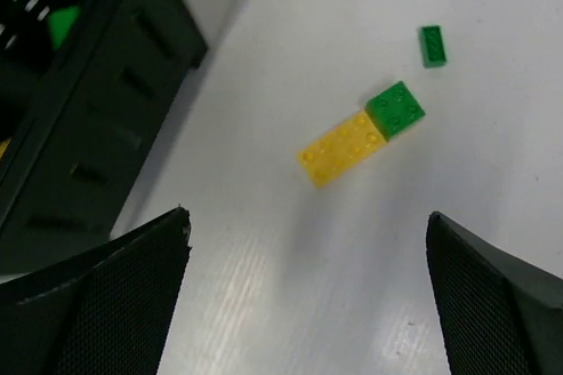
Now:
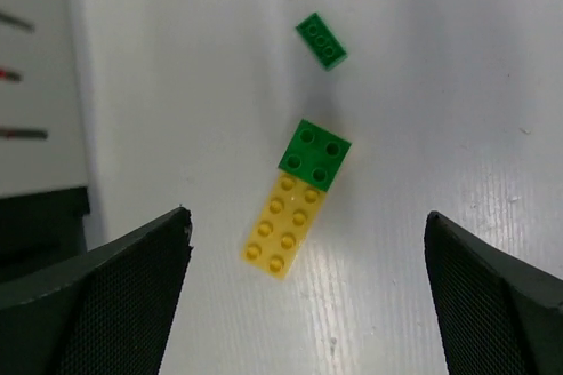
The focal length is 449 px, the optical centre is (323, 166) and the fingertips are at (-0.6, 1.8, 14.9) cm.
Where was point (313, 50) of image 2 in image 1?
[425, 47]
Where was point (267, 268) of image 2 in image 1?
[313, 173]
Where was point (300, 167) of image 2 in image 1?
[383, 109]
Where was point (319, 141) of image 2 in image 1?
[404, 100]
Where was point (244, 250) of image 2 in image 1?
[303, 153]
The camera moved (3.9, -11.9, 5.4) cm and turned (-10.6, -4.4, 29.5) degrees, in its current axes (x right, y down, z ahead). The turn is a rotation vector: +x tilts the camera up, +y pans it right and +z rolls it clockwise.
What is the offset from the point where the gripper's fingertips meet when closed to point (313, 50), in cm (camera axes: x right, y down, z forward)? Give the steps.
In image 1: (425, 47)
Lens distortion: small
With the camera's turn undone = (425, 47) rotated by (10.6, 4.4, -29.5) degrees = (368, -95)
Parallax in y = -95 - 50 = -145 px
Pixels from centre = -95 - 166 = -261 px
Depth = (focal length * move down - pixels from centre * move ahead) / parallax = (449 * (-11.9) - (-261) * 5.4) / (-145) = (-5343.1 - (-1409.4)) / (-145) = -3933.7 / (-145) = 27.1 cm
Right of the camera = (x - centre x) * depth / focal length = (313 - 323) * 27.1 / 449 = -0.6 cm
Down from the camera = (y - centre y) * depth / focal length = (50 - 166) * 27.1 / 449 = -7.0 cm
Offset = (right, down, depth) - fingertips = (-0.6, -7.0, 27.1) - (-0.6, 1.8, 14.9) = (0.0, -8.8, 12.2) cm
If I closed now, would that point be between the fingertips? no
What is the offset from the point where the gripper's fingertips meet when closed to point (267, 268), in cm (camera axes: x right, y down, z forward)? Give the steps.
In image 1: (313, 173)
Lens distortion: small
With the camera's turn undone = (313, 173) rotated by (10.6, 4.4, -29.5) degrees = (330, 88)
Parallax in y = 88 - 268 = -180 px
Pixels from centre = 88 - 166 = -78 px
Depth = (focal length * move down - pixels from centre * move ahead) / parallax = (449 * (-11.9) - (-78) * 5.4) / (-180) = (-5343.1 - (-421.2)) / (-180) = -4921.9 / (-180) = 27.3 cm
Right of the camera = (x - centre x) * depth / focal length = (267 - 323) * 27.3 / 449 = -3.4 cm
Down from the camera = (y - centre y) * depth / focal length = (268 - 166) * 27.3 / 449 = 6.2 cm
Offset = (right, down, depth) - fingertips = (-3.4, 6.2, 27.3) - (-0.6, 1.8, 14.9) = (-2.8, 4.4, 12.4) cm
If I closed now, would that point be between the fingertips? no
